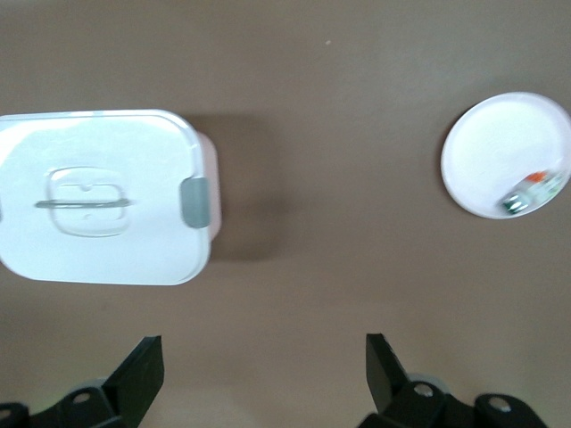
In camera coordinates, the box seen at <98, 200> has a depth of 18.5in.
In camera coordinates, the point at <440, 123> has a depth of 20.9in.
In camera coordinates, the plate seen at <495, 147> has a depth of 20.6in.
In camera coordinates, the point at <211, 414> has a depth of 27.8in.
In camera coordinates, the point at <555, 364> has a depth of 23.1in.
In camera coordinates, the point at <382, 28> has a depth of 20.2in.
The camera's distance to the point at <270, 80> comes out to 21.7in.
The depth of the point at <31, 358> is 29.2in.
